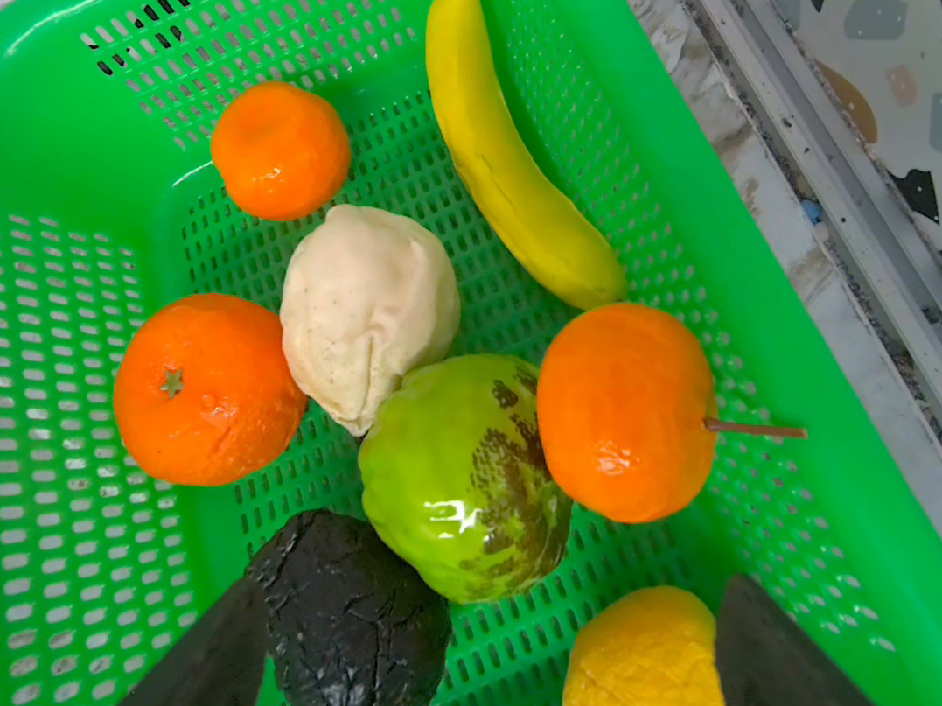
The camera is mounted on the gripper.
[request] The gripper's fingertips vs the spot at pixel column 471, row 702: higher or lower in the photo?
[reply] Higher
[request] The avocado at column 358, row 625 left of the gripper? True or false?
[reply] True
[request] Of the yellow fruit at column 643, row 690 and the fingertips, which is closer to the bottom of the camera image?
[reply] The yellow fruit at column 643, row 690
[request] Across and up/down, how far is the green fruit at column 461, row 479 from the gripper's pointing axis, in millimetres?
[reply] 10 mm left; 40 mm down
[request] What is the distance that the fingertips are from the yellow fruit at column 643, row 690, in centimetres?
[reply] 10.5 cm
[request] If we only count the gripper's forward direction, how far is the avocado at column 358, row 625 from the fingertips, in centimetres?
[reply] 5.7 cm
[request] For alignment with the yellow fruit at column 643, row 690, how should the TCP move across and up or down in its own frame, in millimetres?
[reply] 43 mm right; 88 mm down
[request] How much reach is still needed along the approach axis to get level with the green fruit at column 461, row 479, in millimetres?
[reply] 67 mm
